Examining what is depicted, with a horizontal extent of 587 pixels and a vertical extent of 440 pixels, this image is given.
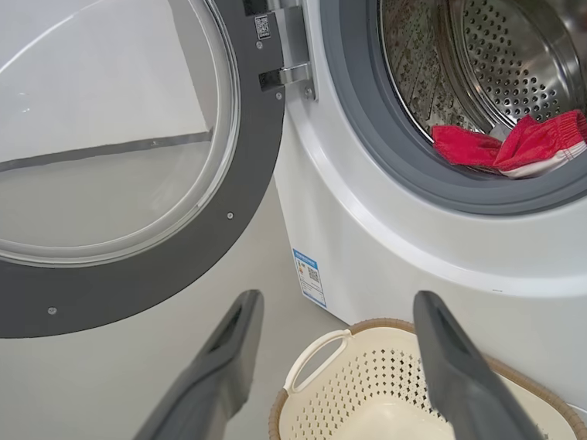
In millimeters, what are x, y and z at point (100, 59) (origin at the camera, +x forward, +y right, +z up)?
(375, -174, 144)

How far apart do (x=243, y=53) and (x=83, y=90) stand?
0.532 feet

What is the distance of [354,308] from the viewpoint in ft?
2.000

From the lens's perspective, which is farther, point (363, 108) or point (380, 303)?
point (380, 303)

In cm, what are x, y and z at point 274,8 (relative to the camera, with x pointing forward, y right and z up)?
(43.8, -1.9, 22.6)

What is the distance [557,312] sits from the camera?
31.9cm

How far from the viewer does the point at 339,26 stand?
0.420m

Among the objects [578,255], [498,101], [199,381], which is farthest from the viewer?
[498,101]

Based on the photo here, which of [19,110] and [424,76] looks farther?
[424,76]

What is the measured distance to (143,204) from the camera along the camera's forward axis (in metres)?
0.428

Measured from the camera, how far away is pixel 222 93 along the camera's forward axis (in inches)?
17.34

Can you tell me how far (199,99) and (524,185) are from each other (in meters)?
0.335

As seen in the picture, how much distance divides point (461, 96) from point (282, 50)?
1.383ft

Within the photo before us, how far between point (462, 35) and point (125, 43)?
57.9 centimetres

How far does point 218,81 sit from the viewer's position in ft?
1.425

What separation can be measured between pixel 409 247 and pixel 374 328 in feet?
0.389

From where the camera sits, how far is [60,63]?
1.178ft

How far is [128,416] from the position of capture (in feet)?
1.891

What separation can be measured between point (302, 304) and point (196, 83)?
0.477 meters

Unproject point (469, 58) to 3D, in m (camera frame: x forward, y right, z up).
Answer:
(0.702, 0.320, 0.294)

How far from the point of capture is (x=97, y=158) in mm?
397

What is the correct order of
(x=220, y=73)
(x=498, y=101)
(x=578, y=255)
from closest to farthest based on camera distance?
(x=578, y=255)
(x=220, y=73)
(x=498, y=101)

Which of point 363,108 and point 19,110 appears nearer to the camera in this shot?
point 19,110
